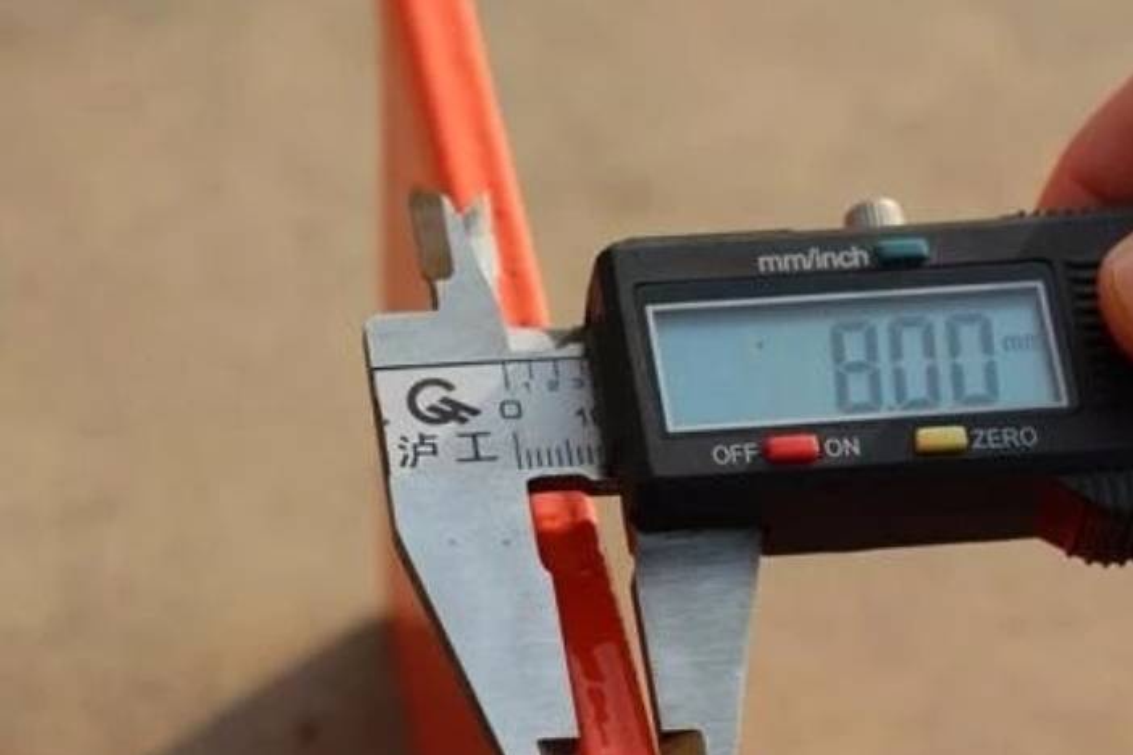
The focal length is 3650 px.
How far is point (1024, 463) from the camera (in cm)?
38.6
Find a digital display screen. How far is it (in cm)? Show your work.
Pixel: (856, 355)
Endpoints: (656, 365), (1056, 349)
Span in the image = √((1056 - 656)² + (365 - 349)²) = 400 px
True span ≈ 4.3 cm
Depth = focal length · true span / span in the image = 3650 · 4.3 / 400 = 39.2 cm
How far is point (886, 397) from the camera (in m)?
0.386
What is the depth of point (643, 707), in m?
0.376
